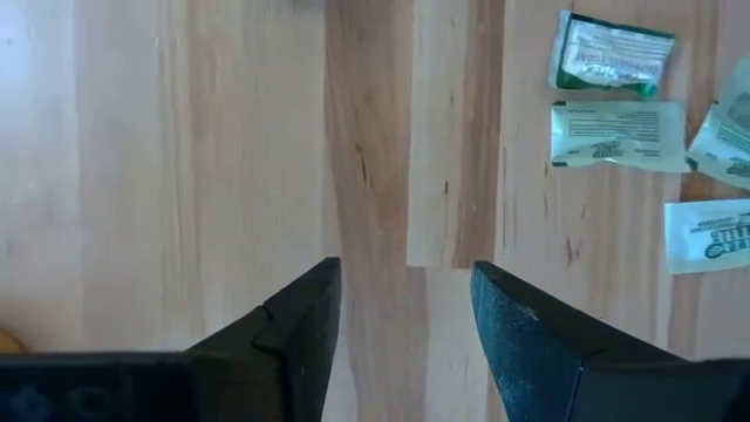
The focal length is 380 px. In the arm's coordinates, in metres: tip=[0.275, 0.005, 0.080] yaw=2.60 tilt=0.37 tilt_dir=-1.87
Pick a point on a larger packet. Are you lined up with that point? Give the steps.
Larger packet: pixel (720, 148)
Going straight down, the gripper lands at: (414, 252)
Gap right in the image ~ 0.146 m
Gap up in the image ~ 0.050 m
Image right, in the arm's axes = (cos(yaw), sin(yaw)) = (cos(2.60), sin(2.60)) = (-0.857, 0.516)
Image up, in the arm's axes = (-sin(yaw), cos(yaw)) = (-0.516, -0.857)
Move = gap right * image right + gap up * image up = 0.146 * (-0.857, 0.516) + 0.050 * (-0.516, -0.857) = (-0.151, 0.032) m
New position = tip + move = (0.275, 0.005) + (-0.151, 0.032) = (0.124, 0.037) m
Distance to move = sqrt((-0.151)**2 + 0.032**2) = 0.154 m
Lined up (within 0.02 m)? 0.154 >= 0.02, so no
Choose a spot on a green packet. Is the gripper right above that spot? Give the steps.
Green packet: pixel (611, 56)
Going straight down, the gripper lands at: (414, 252)
Gap right in the image ~ 0.095 m
Gap up in the image ~ 0.094 m
Image right, in the arm's axes = (cos(yaw), sin(yaw)) = (cos(2.60), sin(2.60)) = (-0.857, 0.516)
Image up, in the arm's axes = (-sin(yaw), cos(yaw)) = (-0.516, -0.857)
Move = gap right * image right + gap up * image up = 0.095 * (-0.857, 0.516) + 0.094 * (-0.516, -0.857) = (-0.130, -0.032) m
New position = tip + move = (0.275, 0.005) + (-0.130, -0.032) = (0.145, -0.027) m
Distance to move = sqrt((-0.130)**2 + (-0.032)**2) = 0.134 m
Lined up (within 0.02 m)? 0.134 >= 0.02, so no
